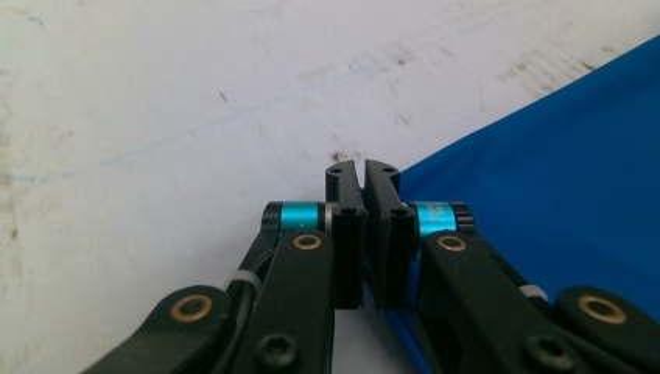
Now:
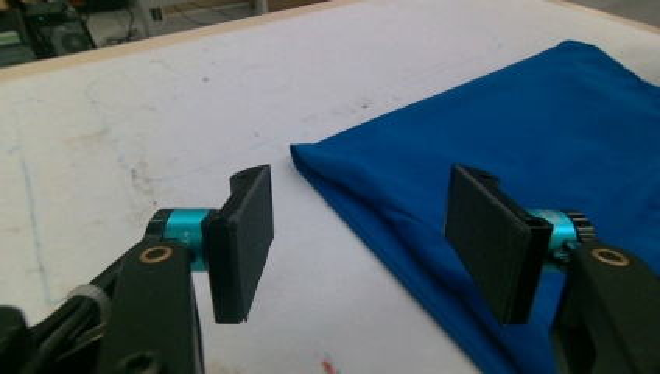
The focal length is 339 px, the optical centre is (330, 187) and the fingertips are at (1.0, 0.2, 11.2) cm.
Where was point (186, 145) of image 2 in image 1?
[94, 107]
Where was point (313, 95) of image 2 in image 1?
[322, 32]
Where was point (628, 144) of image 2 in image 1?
out of view
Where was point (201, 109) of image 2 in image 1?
[131, 36]
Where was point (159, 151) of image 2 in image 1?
[39, 115]
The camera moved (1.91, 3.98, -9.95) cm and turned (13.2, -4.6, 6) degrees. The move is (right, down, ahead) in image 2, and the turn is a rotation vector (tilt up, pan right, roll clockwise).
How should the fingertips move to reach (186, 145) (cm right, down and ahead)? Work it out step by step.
Same point in image 1: (94, 107)
Lens distortion: small
With the camera's turn undone = (94, 107) rotated by (-13.2, 4.6, -6) degrees = (134, 210)
Parallax in y = 210 - 145 = 65 px
Pixels from centre = 210 - 187 = 23 px
Depth = (focal length * move down - pixels from centre * move ahead) / parallax = (339 * 3.98 - 23 * (-9.95)) / 65 = (1349.22 - (-228.85)) / 65 = 1578.07 / 65 = 24.3 cm
Right of the camera = (x - centre x) * depth / focal length = (186 - 330) * 24.3 / 339 = -10.3 cm
Down from the camera = (y - centre y) * depth / focal length = (145 - 187) * 24.3 / 339 = -3.0 cm
Offset = (right, down, depth) - fingertips = (-10.3, -3.0, 24.3) - (1.0, 0.2, 11.2) = (-11.3, -3.2, 13.1) cm
Between the fingers? no
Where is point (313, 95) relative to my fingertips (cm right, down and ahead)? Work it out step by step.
Same point in image 1: (322, 32)
Lens distortion: small
With the camera's turn undone = (322, 32) rotated by (-13.2, 4.6, -6) degrees = (338, 119)
Parallax in x = 338 - 313 = 25 px
Pixels from centre = 338 - 330 = 8 px
Depth = (focal length * move right - pixels from centre * move ahead) / parallax = (339 * 1.91 - 8 * (-9.95)) / 25 = (647.49 - (-79.6)) / 25 = 727.09 / 25 = 29.1 cm
Right of the camera = (x - centre x) * depth / focal length = (313 - 330) * 29.1 / 339 = -1.5 cm
Down from the camera = (y - centre y) * depth / focal length = (95 - 187) * 29.1 / 339 = -7.9 cm
Offset = (right, down, depth) - fingertips = (-1.5, -7.9, 29.1) - (1.0, 0.2, 11.2) = (-2.5, -8.1, 17.9) cm
Between the fingers? no
